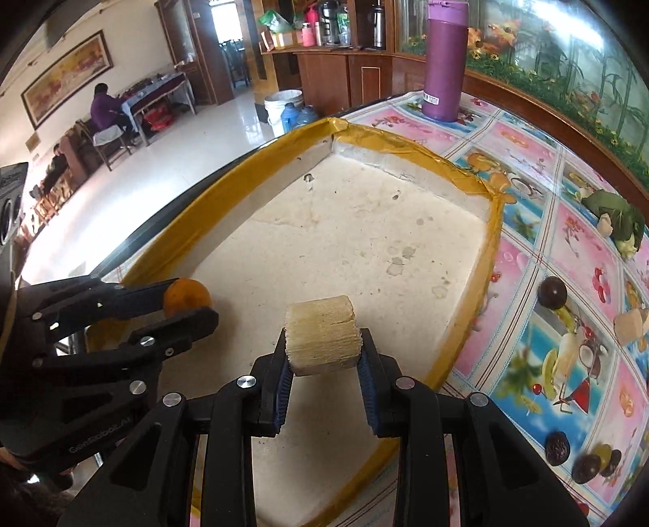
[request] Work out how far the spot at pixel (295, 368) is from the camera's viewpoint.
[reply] 9.7 cm
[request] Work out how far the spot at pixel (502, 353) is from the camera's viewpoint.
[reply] 12.9 cm
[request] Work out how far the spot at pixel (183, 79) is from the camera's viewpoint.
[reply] 217.5 cm
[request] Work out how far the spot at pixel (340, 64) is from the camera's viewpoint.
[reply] 99.3 cm
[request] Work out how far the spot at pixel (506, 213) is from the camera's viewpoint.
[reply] 19.3 cm
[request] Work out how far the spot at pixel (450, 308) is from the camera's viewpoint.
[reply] 15.0 cm
